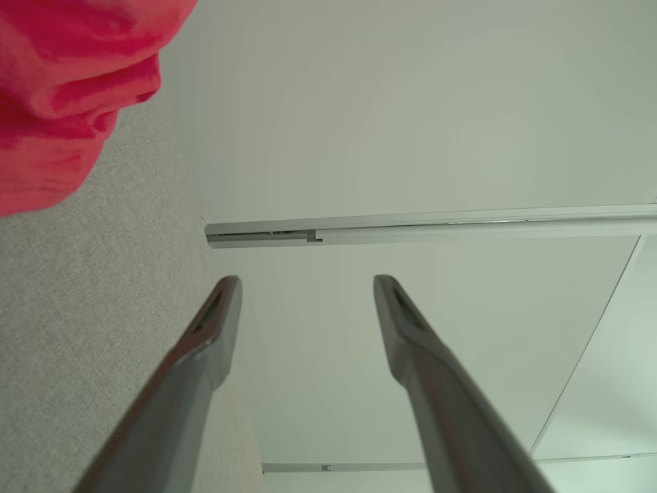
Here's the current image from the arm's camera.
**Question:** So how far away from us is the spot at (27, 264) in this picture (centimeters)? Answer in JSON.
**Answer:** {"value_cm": 14.2}

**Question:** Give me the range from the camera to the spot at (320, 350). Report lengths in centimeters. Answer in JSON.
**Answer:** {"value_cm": 95.9}

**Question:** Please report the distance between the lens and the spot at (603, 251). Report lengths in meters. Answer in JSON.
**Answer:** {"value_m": 0.820}

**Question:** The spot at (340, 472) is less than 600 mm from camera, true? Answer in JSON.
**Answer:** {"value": false}

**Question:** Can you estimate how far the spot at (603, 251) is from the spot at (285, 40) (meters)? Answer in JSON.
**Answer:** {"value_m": 0.865}

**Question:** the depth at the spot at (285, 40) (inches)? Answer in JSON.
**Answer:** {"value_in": 23.4}

